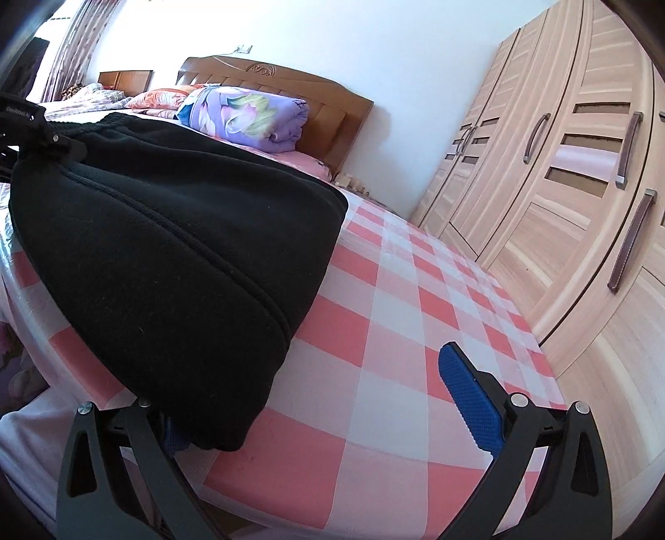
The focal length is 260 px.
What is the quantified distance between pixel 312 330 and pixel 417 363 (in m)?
0.088

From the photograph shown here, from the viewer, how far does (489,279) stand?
0.532 metres

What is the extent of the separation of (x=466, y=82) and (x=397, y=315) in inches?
79.82

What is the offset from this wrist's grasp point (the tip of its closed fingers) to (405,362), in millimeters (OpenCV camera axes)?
(54, 29, 54)

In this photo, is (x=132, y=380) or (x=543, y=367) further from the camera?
(x=543, y=367)

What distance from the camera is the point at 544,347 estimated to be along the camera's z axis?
328 millimetres

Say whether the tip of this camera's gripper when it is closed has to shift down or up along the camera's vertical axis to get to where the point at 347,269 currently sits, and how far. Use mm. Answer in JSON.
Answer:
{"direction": "up", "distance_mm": 44}

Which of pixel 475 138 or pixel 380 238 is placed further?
pixel 475 138

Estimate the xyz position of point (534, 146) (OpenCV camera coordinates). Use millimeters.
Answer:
(623, -406, 530)

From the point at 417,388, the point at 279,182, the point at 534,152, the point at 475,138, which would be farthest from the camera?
the point at 475,138

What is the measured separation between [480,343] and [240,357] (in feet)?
0.911

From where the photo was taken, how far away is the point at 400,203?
5.995 feet

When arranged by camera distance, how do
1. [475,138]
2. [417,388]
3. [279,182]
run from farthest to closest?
[475,138], [279,182], [417,388]

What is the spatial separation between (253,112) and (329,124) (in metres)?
0.621

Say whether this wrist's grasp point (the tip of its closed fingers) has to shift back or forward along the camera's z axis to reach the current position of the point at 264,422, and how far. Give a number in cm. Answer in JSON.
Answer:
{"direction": "back", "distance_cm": 2.8}

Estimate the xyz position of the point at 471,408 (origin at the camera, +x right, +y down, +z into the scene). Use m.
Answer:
(0.048, 0.046, 0.072)

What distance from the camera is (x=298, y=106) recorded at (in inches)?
48.61

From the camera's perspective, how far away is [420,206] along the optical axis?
5.354 feet

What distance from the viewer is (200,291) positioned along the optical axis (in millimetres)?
88

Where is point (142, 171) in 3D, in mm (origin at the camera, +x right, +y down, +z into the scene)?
(-150, -83, 147)

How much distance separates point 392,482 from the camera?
0.318ft

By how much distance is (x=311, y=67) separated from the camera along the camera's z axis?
4.772 feet

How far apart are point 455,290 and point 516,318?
0.592 feet

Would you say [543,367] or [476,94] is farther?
[476,94]

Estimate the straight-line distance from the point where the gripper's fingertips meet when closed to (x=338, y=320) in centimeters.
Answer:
6.4

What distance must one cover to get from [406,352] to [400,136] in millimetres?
1826

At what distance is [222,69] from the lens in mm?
1450
